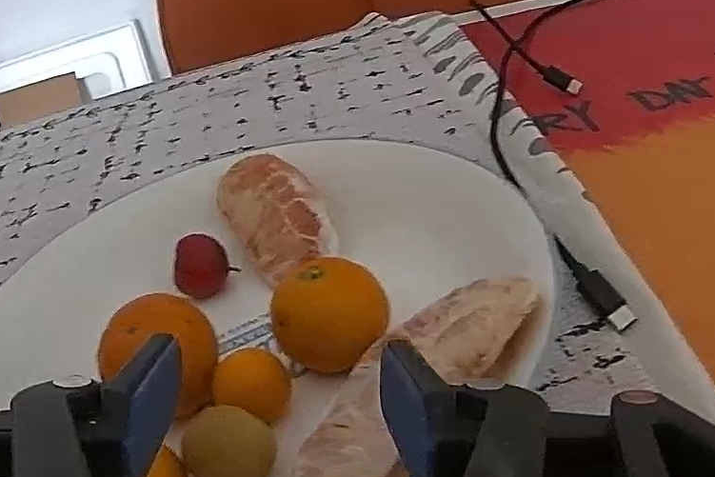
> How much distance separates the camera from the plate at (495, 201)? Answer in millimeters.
236 mm
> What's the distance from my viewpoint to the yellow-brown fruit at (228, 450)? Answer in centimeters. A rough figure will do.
19 cm
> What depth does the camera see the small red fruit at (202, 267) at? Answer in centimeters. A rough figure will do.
28 cm
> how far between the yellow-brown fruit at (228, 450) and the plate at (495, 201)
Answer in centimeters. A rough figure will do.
12 cm
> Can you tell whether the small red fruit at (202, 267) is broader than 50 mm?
Nope
